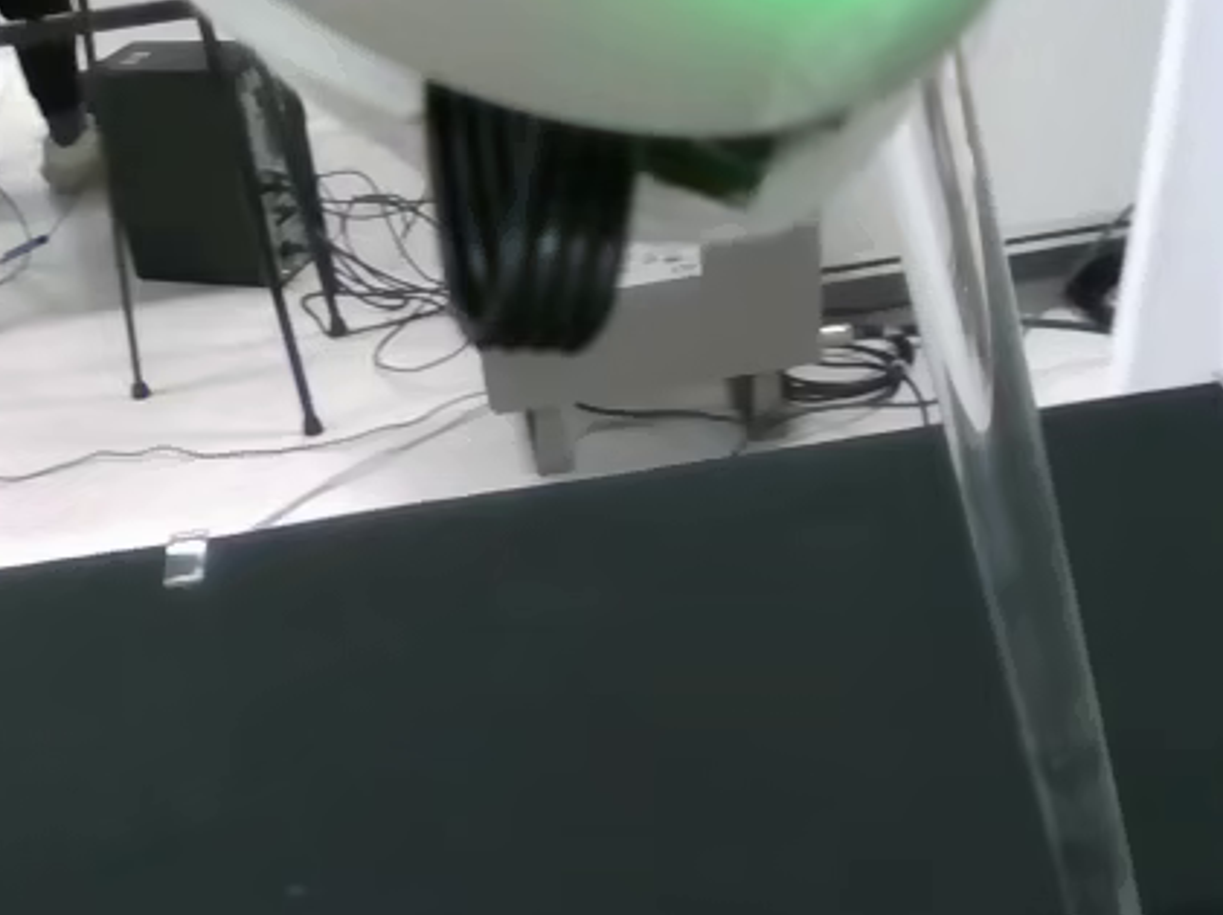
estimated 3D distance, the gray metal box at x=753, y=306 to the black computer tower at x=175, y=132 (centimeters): 114.1
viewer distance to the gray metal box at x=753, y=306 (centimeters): 226.8
